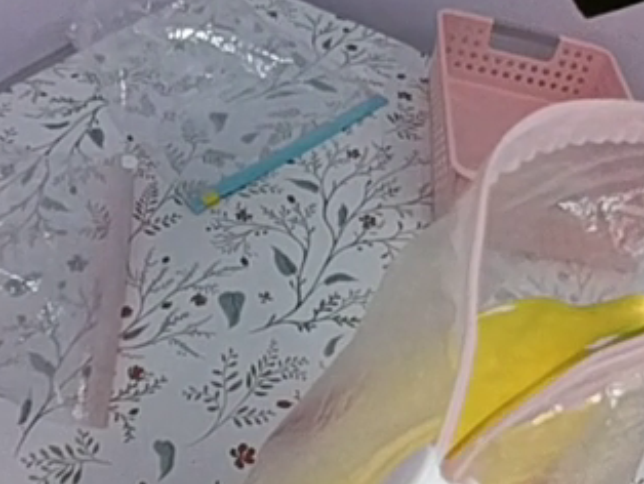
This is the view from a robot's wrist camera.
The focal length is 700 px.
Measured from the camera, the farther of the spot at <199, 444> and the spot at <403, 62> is the spot at <403, 62>.
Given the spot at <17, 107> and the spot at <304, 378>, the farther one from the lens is the spot at <17, 107>.
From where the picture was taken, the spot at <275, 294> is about 52.5 centimetres away.
